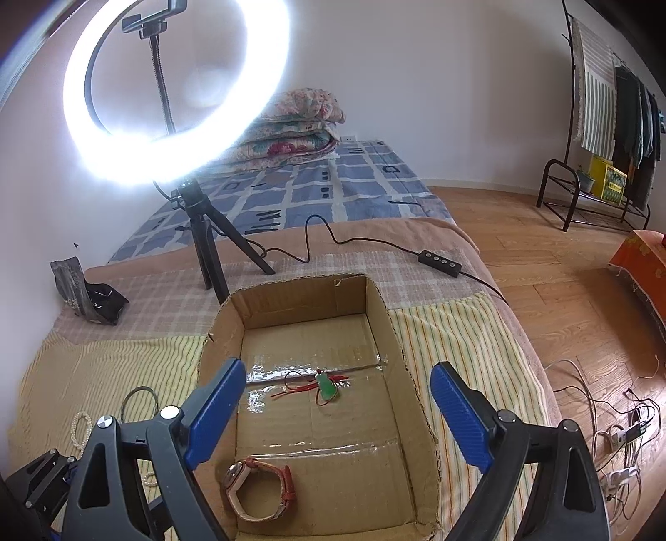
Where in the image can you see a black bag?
(89, 295)

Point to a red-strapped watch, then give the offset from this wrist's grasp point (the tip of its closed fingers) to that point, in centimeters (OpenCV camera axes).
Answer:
(260, 487), offset (-6.6, 13.5, 3.7)

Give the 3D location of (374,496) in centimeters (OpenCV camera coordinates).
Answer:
(3.1, 16.9, 15.7)

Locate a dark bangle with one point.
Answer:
(139, 395)

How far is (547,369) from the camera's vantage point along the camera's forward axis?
51.8 cm

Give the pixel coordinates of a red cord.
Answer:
(301,386)

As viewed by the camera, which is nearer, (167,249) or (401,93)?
(167,249)

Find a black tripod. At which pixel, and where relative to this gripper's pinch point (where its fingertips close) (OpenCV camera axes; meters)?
[200,232], offset (-0.162, -0.104, 0.140)

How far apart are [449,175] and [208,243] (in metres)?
1.62

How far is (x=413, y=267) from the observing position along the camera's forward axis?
1.236 ft

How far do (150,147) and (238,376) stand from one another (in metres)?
0.25

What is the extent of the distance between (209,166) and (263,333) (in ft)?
3.14

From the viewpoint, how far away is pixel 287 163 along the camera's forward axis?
37.59 inches

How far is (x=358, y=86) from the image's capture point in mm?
1090

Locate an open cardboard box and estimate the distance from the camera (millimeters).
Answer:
(384, 325), 237 millimeters

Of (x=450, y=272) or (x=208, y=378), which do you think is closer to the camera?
(x=208, y=378)

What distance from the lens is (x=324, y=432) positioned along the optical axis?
208mm

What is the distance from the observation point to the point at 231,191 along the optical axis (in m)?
0.79

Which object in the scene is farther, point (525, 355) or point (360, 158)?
point (360, 158)

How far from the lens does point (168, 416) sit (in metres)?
0.06

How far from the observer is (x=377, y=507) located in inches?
5.86

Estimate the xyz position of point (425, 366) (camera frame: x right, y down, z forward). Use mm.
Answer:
(94, 81, 250)
